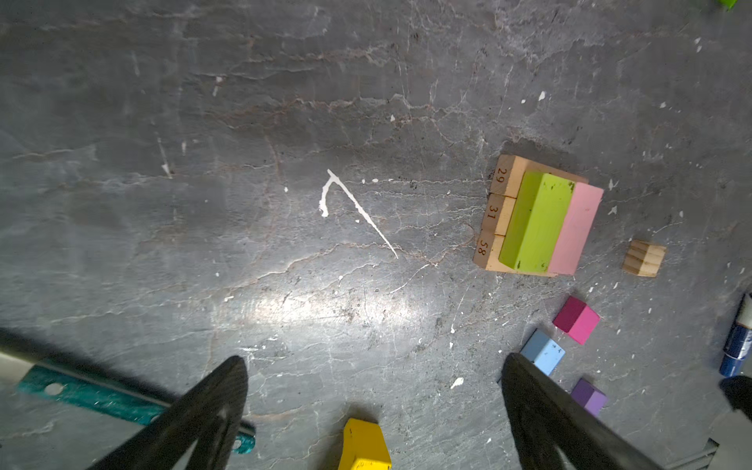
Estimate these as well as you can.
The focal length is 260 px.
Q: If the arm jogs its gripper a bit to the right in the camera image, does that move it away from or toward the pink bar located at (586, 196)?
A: toward
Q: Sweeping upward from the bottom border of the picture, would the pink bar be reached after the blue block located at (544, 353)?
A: yes
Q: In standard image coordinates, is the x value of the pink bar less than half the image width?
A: no
